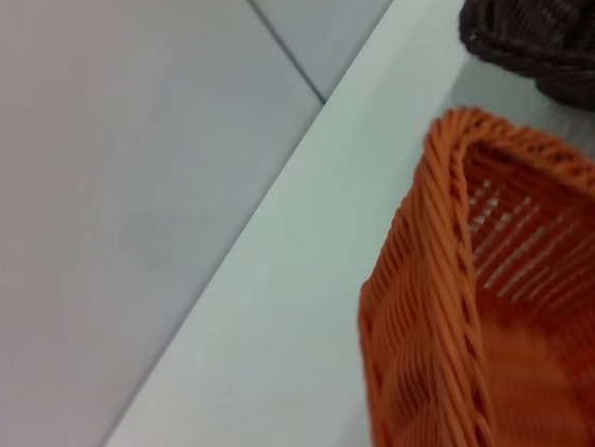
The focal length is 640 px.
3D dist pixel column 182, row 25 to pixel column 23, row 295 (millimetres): 200
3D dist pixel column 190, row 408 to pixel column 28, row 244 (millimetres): 171
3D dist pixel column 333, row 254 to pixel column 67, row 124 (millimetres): 204
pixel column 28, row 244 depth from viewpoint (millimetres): 398
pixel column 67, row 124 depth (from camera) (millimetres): 387
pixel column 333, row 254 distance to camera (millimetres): 473
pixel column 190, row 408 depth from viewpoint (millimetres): 476
